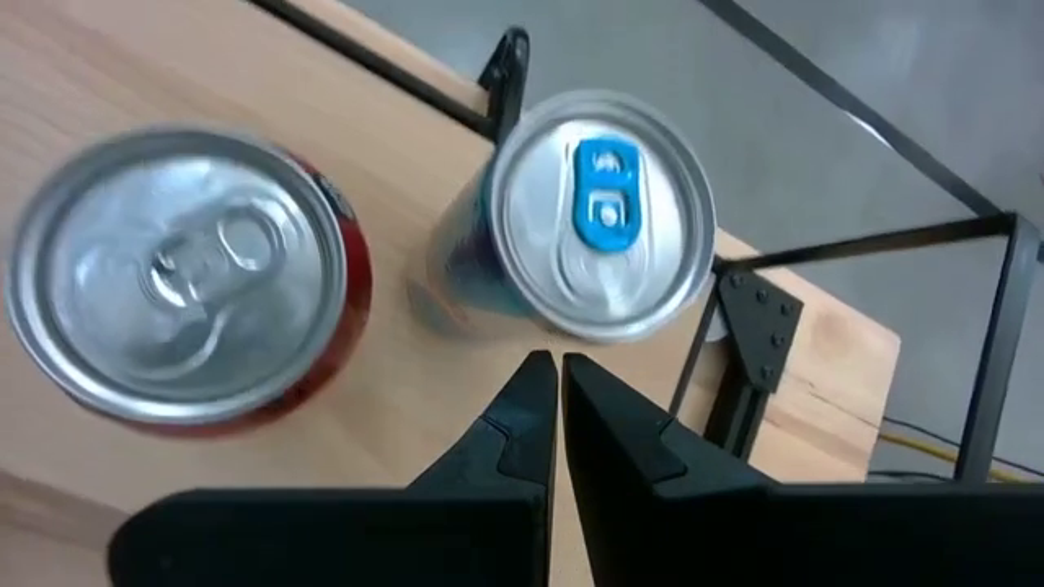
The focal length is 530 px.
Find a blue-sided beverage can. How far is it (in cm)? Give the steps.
Location: (571, 247)
Edges: (483, 168), (668, 321)
Size in pixels = sqrt((668 - 483)^2 + (321 - 168)^2) = 240 px
True size ≈ 4.9 cm
Distance = focal length * true size / size in pixels = 530 * 4.9 / 240 = 10.8 cm
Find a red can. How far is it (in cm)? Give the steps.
Location: (190, 278)
Edges: (147, 425), (235, 136)
Size in pixels = sqrt((235 - 147)^2 + (425 - 136)^2) = 302 px
True size ≈ 5.5 cm
Distance = focal length * true size / size in pixels = 530 * 5.5 / 302 = 9.7 cm
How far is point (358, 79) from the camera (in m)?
0.230
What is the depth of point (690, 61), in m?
1.345
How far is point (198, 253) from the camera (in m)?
0.096
